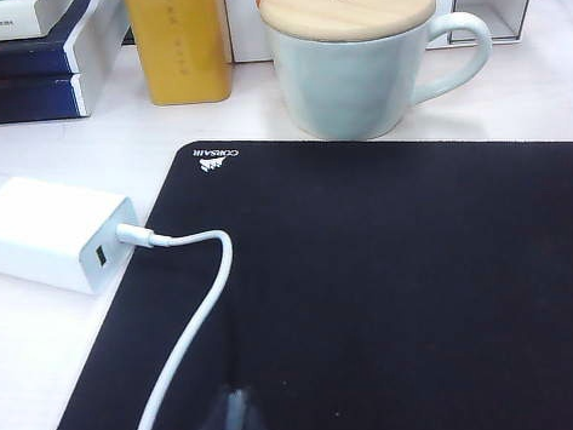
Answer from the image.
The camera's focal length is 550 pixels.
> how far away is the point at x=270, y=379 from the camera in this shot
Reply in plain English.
Estimated at 0.227 m.
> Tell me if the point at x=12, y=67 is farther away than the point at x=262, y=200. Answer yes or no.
Yes.
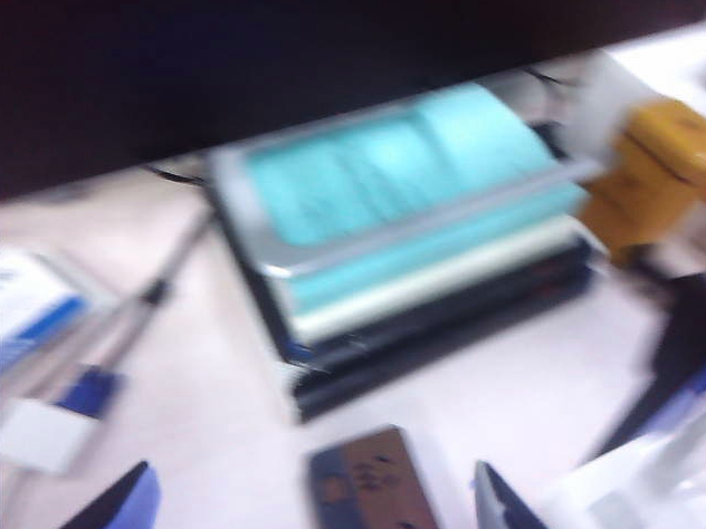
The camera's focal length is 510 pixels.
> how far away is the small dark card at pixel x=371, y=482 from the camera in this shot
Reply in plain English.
Estimated at 0.327 m.
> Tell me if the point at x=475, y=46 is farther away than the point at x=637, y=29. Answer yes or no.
No.
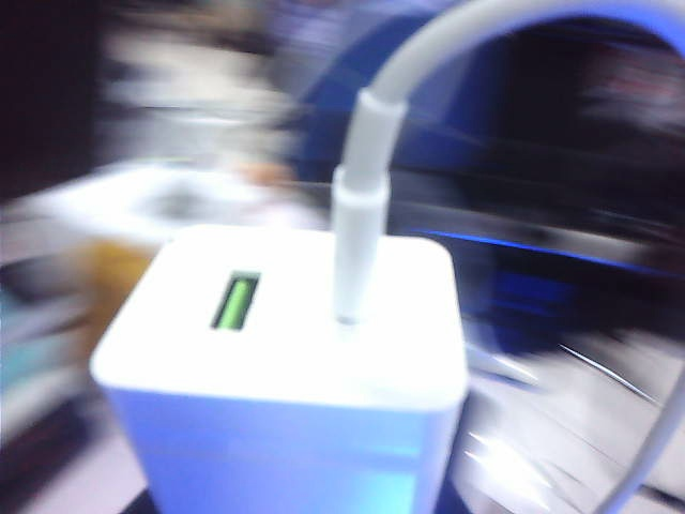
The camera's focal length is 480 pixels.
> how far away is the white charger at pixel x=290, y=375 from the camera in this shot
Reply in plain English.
Estimated at 0.055 m.
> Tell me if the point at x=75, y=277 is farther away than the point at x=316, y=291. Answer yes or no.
Yes.
